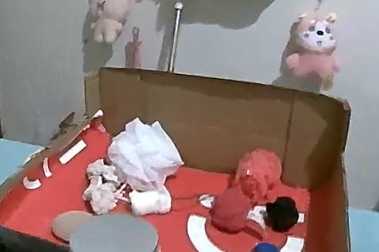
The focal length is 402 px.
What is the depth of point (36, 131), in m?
1.840
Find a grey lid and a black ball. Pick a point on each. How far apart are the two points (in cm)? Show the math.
Grey lid: pixel (115, 245), depth ≈ 23.6 cm
Black ball: pixel (283, 212), depth ≈ 44.7 cm
Gap across the image ≈ 16.4 cm
Depth gap = 44.7 − 23.6 = 21.1 cm
Distance = √(gap across the image² + depth gap²) = √(16.4² + 21.1²) = 26.7 cm
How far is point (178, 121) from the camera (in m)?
0.560
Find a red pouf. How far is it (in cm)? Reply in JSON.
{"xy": [260, 170], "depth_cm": 48.9}
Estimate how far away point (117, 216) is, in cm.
26.5
